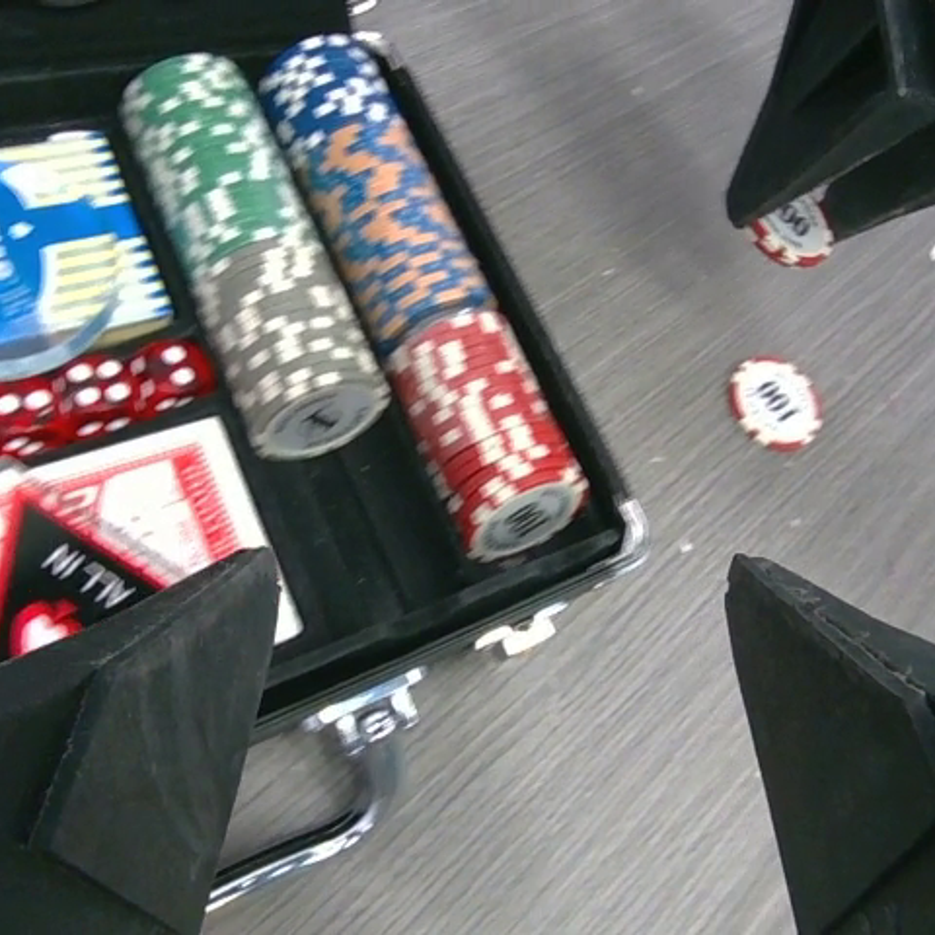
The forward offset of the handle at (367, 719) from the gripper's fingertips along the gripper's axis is 6 mm.
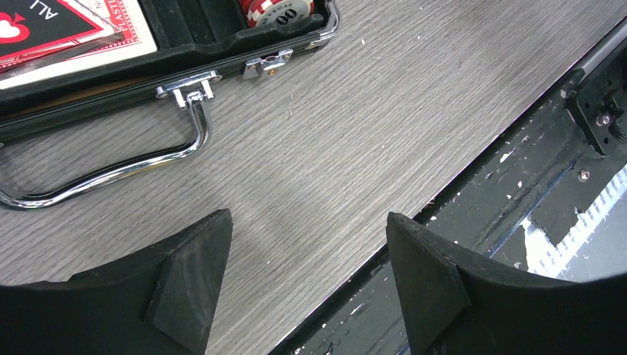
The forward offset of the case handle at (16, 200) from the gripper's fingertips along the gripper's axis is 12 mm.
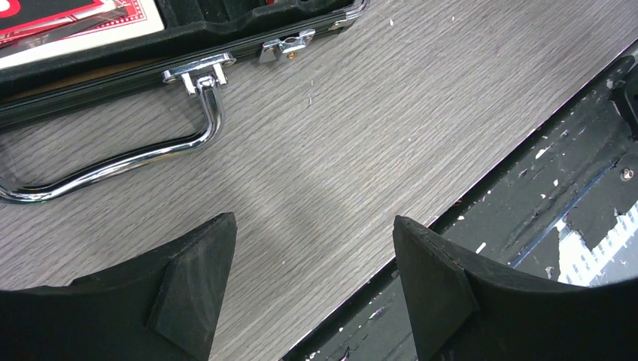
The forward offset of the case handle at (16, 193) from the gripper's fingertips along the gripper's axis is 10 mm.
